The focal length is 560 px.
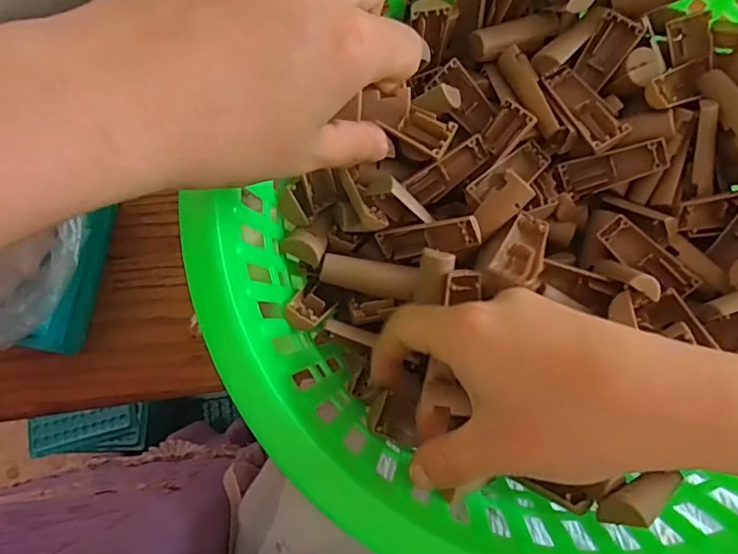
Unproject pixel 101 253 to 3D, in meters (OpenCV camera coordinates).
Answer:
(-0.154, -0.014, 0.325)

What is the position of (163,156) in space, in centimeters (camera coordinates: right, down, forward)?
(-5.3, -3.1, 14.5)

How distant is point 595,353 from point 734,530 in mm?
112

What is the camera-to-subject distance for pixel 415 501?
22.2cm

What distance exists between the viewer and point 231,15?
0.498 ft

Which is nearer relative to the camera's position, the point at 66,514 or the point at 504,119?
the point at 504,119

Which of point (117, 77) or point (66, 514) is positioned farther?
point (66, 514)

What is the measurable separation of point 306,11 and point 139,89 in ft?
0.175

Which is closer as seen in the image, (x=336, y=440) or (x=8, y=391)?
(x=336, y=440)

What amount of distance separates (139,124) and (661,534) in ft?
0.794

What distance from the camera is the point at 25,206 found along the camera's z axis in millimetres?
126

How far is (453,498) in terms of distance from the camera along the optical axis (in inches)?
9.03

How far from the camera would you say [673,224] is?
0.899 ft

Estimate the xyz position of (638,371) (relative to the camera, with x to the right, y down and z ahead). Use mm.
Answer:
(81, 28, 169)

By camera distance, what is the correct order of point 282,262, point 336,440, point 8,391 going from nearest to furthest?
1. point 336,440
2. point 282,262
3. point 8,391

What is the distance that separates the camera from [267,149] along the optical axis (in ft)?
0.548

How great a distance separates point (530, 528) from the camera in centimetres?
23.2

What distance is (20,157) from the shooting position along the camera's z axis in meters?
0.122

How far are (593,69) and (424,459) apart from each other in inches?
8.45

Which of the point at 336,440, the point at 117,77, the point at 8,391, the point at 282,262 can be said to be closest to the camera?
the point at 117,77

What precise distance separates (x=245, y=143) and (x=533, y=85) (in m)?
0.183

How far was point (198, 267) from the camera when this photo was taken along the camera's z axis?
22.0 centimetres

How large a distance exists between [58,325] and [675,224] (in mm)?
316
